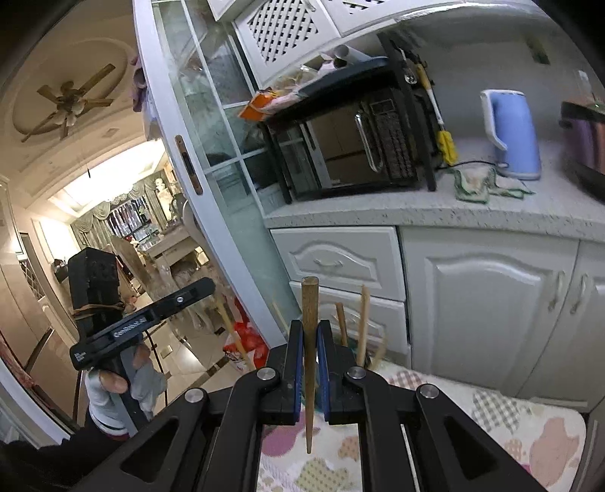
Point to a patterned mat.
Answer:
[491,416]

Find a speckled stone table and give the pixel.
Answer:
(434, 211)

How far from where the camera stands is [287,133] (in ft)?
2.184

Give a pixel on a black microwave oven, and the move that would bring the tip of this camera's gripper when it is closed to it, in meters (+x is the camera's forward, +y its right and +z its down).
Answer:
(355,151), offset (0.423, 0.132, -0.346)

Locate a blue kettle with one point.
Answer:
(514,136)

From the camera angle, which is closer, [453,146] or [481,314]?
[481,314]

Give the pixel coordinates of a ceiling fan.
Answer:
(68, 101)

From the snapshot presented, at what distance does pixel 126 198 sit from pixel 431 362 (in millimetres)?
6912

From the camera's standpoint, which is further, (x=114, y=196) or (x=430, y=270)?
(x=114, y=196)

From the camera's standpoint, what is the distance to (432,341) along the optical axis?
613 millimetres

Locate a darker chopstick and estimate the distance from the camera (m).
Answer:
[309, 363], 0.120 m

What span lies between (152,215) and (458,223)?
23.164 feet

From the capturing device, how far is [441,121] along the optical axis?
0.502 meters

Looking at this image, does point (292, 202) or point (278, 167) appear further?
point (292, 202)

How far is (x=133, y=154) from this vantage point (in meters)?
3.076

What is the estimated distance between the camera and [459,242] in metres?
0.413

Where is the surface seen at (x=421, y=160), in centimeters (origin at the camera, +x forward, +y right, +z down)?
(45.1, 26.9, -25.0)

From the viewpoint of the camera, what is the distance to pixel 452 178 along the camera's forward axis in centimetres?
52.5

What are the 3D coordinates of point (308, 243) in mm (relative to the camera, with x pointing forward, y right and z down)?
(712, 11, -76)

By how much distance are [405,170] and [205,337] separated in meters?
1.748

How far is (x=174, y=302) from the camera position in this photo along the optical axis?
0.194 meters

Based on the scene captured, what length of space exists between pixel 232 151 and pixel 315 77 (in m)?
0.410

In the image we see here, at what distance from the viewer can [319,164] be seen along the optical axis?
659mm
